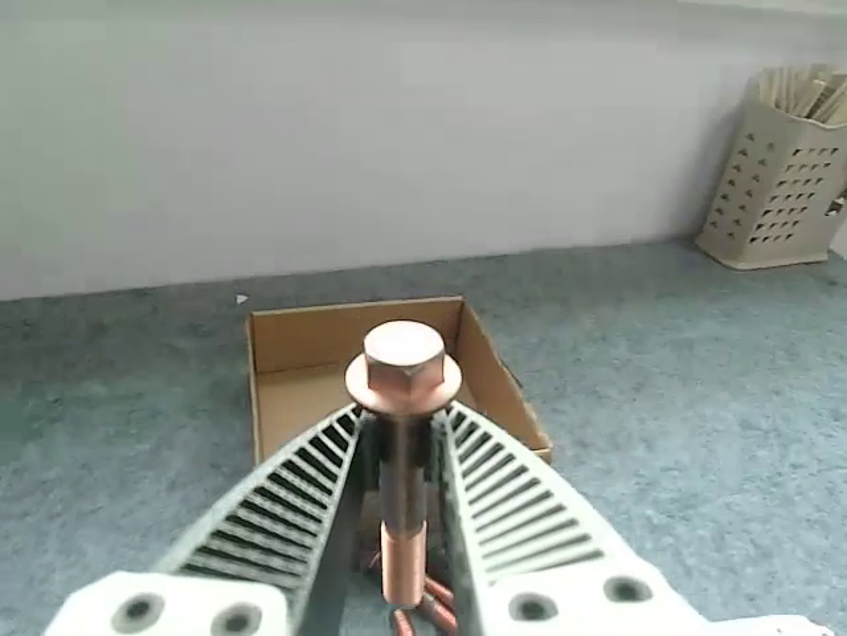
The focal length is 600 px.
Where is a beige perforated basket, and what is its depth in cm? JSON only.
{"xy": [774, 215], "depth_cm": 60.2}
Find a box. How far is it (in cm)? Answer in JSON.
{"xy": [305, 347], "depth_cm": 41.5}
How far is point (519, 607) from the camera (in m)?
0.074
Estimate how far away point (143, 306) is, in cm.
46.6
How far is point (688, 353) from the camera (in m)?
0.500
